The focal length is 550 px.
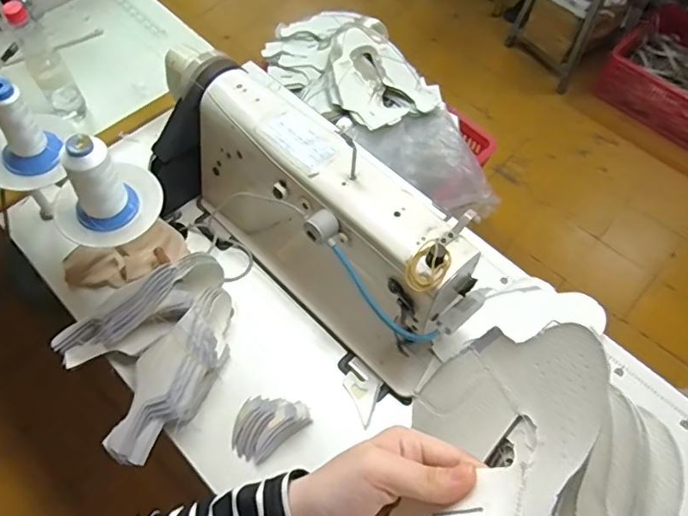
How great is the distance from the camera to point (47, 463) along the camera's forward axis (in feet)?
5.105

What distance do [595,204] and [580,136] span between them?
0.218m

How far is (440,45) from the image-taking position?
2026 millimetres

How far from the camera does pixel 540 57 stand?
6.340 ft

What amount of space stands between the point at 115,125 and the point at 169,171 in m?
0.205

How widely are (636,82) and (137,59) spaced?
1579 millimetres

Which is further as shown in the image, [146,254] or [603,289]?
[603,289]

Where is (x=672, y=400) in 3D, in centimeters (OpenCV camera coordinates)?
(44.9, 19.5, 75.8)

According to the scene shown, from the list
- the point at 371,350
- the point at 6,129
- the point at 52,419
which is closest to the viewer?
the point at 6,129

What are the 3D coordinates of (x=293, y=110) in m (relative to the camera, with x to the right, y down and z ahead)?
(-0.067, -0.194, 0.720)

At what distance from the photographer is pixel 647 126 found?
1840 millimetres

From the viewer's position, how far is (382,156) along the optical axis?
1.095 metres

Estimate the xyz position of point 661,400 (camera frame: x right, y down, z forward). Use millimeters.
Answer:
(429, 192, 749)

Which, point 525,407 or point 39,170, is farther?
point 39,170

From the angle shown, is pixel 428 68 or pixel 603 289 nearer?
pixel 603 289

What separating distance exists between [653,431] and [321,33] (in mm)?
1180

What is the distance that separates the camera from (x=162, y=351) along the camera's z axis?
70.6 centimetres

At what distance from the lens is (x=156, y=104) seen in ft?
3.127

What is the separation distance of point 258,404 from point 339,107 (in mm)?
691

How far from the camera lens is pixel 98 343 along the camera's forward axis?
72.5cm

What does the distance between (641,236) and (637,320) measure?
0.874 feet

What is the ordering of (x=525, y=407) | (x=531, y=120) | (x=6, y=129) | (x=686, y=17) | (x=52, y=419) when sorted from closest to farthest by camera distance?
(x=525, y=407) → (x=6, y=129) → (x=52, y=419) → (x=531, y=120) → (x=686, y=17)

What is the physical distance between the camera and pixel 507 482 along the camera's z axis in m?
0.280
